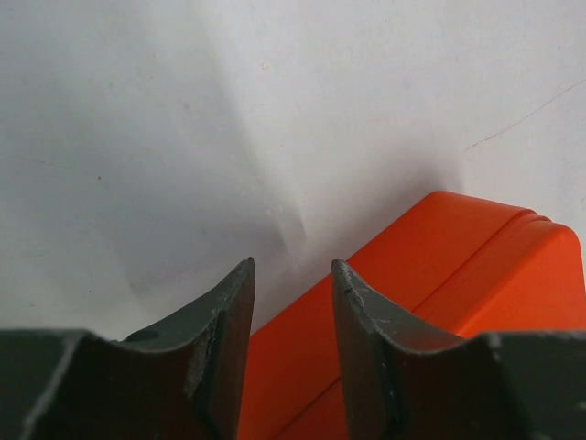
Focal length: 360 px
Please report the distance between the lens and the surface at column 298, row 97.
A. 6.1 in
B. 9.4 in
A. 6.1 in

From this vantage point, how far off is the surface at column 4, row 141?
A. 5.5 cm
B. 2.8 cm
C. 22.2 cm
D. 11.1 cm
D. 11.1 cm

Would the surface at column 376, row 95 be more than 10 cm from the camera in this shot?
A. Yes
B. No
A. Yes

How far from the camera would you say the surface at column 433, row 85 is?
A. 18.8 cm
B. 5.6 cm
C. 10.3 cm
A. 18.8 cm

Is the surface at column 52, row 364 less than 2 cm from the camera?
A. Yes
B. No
B. No

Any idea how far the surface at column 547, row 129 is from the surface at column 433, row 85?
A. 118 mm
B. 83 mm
A. 118 mm

